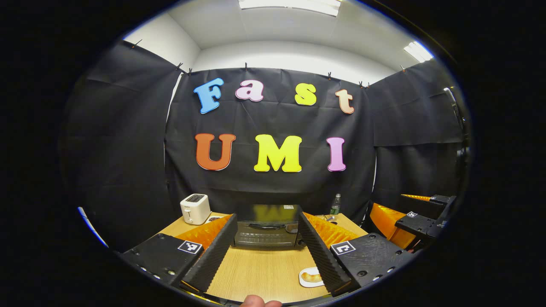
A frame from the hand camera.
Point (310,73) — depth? 932mm
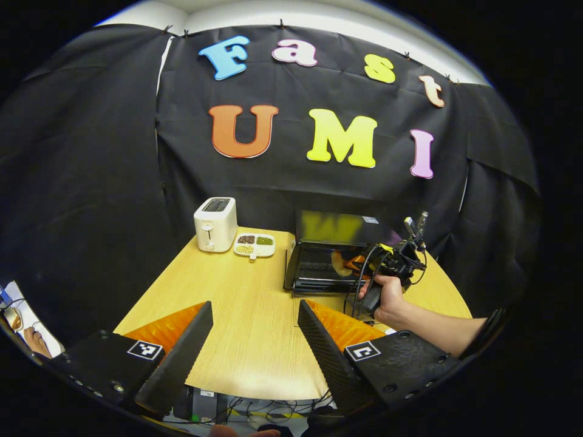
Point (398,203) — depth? 864mm
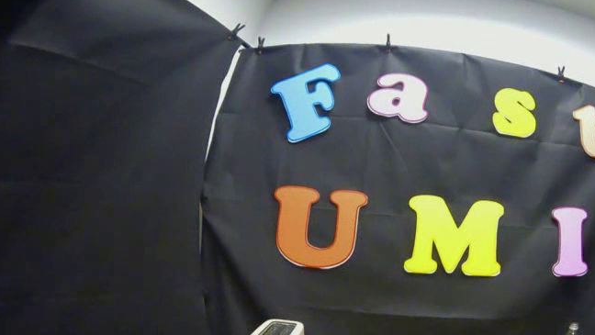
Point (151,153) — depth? 815mm
